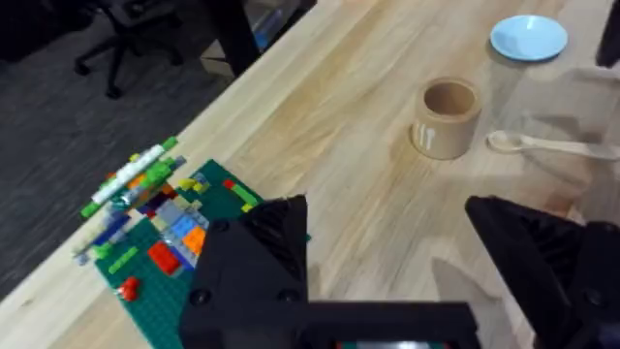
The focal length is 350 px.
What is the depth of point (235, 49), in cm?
148.7
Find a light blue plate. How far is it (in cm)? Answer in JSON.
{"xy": [528, 37], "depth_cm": 41.8}
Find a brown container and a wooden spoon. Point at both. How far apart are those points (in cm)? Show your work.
Brown container: at (449, 105), depth ~ 35.1 cm
Wooden spoon: at (507, 142), depth ~ 35.0 cm
Gap across the image ~ 6.8 cm
Depth gap = 35.1 - 35.0 = 0.1 cm
Total distance = sqrt(gap across the image**2 + depth gap**2) = sqrt(6.8**2 + 0.1**2) = 6.8 cm
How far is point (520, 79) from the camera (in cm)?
39.2
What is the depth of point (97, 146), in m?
1.763
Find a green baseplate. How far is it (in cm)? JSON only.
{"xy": [153, 310], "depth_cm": 31.8}
